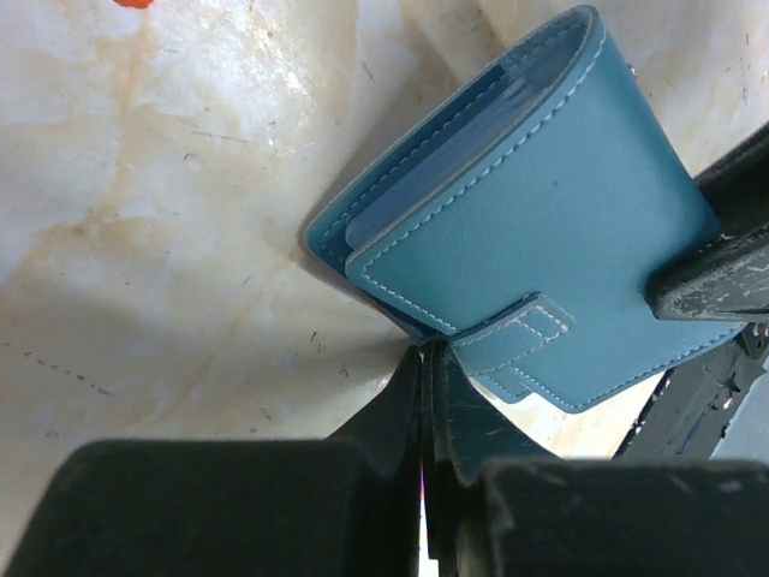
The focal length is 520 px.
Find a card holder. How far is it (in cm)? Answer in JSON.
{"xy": [506, 227], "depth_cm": 11.2}
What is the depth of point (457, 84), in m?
0.132
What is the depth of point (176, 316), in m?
0.108
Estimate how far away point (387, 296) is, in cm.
12.1
